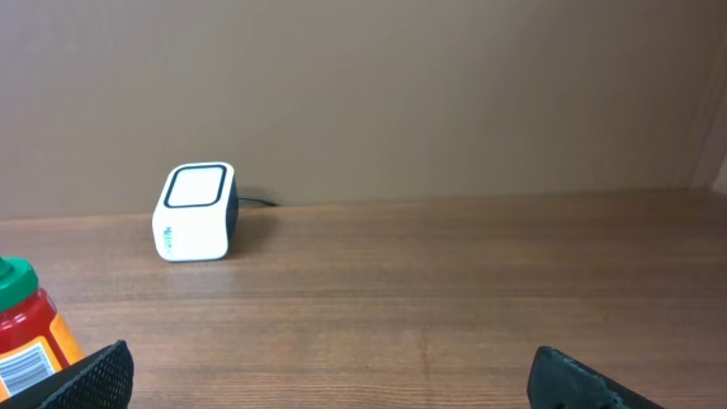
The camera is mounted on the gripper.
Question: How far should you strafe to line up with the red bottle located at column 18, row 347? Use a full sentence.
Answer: The side offset from the fingertips to the red bottle located at column 18, row 347 works out to 16.0 centimetres to the left.

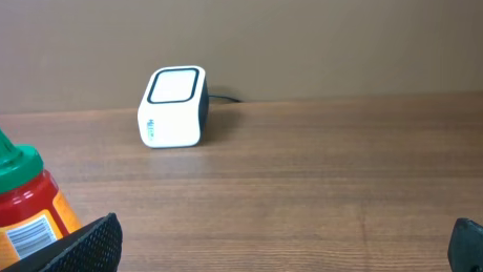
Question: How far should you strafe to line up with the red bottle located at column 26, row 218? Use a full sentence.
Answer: The side offset from the fingertips to the red bottle located at column 26, row 218 works out to 16.0 centimetres to the left.

